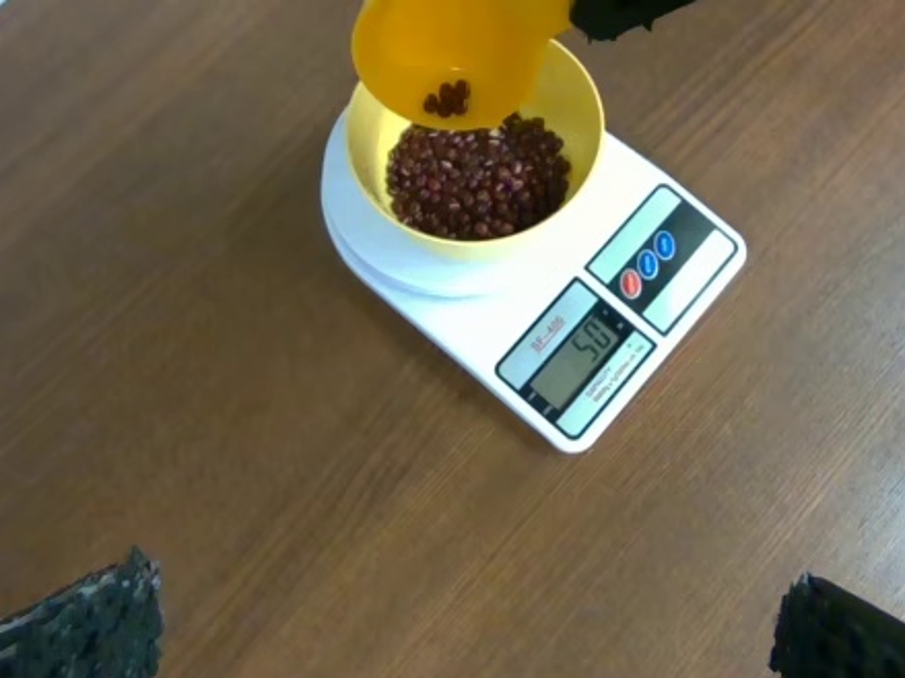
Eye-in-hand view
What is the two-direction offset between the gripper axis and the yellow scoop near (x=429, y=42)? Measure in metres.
The sideways and vertical offset from the gripper's axis to the yellow scoop near (x=429, y=42) is 0.018 m left and 0.073 m up.
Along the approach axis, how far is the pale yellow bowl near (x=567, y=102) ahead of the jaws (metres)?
The fingertips would draw even with the pale yellow bowl near (x=567, y=102) after a forward move of 0.286 m.
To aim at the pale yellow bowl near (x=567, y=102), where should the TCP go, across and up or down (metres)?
The in-plane displacement between the gripper axis and the pale yellow bowl near (x=567, y=102) amounts to 0.044 m right and 0.047 m up.
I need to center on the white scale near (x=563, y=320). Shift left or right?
To grasp the white scale near (x=563, y=320), the jaws have to slide right.
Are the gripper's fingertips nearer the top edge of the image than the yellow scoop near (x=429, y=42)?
No.
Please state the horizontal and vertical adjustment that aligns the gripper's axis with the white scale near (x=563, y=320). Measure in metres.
Aligning the claw with the white scale near (x=563, y=320) in gripper coordinates takes 0.044 m right and 0.057 m down.
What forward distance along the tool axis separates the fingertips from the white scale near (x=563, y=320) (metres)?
In the gripper's forward direction, the gap from the tips to the white scale near (x=563, y=320) measures 0.253 m.
